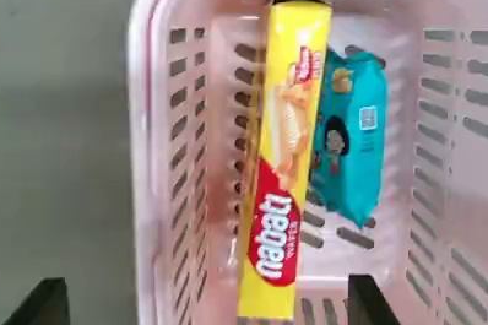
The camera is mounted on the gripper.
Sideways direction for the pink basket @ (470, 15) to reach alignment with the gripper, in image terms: left.
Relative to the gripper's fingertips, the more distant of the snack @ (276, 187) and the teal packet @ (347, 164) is the teal packet.
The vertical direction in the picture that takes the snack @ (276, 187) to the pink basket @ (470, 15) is up.
